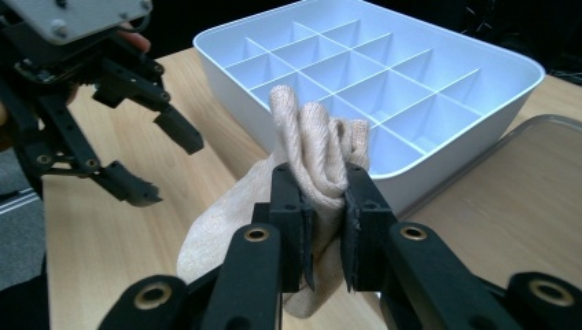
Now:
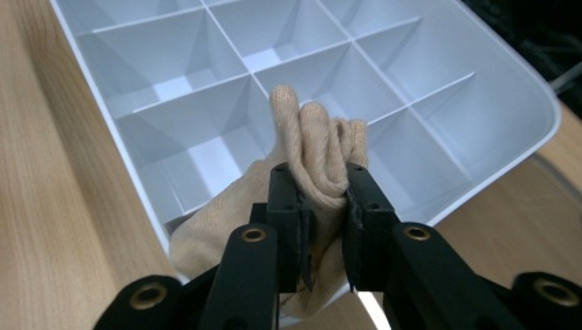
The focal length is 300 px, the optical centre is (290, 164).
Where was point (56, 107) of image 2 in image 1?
[216, 145]
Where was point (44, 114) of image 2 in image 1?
[210, 149]
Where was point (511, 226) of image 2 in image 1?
[554, 164]
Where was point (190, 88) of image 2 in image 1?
hidden
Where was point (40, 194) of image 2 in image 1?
[219, 188]
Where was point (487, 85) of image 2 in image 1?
[492, 71]
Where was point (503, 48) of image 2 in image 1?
[492, 45]
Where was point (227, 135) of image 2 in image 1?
hidden
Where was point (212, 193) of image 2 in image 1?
hidden
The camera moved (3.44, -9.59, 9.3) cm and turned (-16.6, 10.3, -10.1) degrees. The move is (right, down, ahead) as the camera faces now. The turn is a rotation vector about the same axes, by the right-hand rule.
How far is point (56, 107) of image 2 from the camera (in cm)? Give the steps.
Match in image 1: (216, 145)
Lens distortion: small
Without the rotation = (216, 145) rotated by (16.6, -10.3, 10.1) degrees = (161, 29)
Disparity in x = 161 − 56 = 105 px
Pixels from centre = 161 − 290 = -129 px
Depth = (focal length × move right − pixels from centre × move ahead) ÷ disparity = (300 × 3.44 − (-129) × 9.3) ÷ 105 = (1032 − (-1199.7)) ÷ 105 = 2231.7 ÷ 105 = 21.3 cm
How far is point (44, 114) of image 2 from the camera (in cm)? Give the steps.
Match in image 1: (210, 149)
Lens distortion: small
Without the rotation = (210, 149) rotated by (16.6, -10.3, 10.1) degrees = (153, 32)
Disparity in x = 153 − 44 = 109 px
Pixels from centre = 153 − 290 = -137 px
Depth = (focal length × move right − pixels from centre × move ahead) ÷ disparity = (300 × 3.44 − (-137) × 9.3) ÷ 109 = (1032 − (-1274.1)) ÷ 109 = 2306.1 ÷ 109 = 21.2 cm
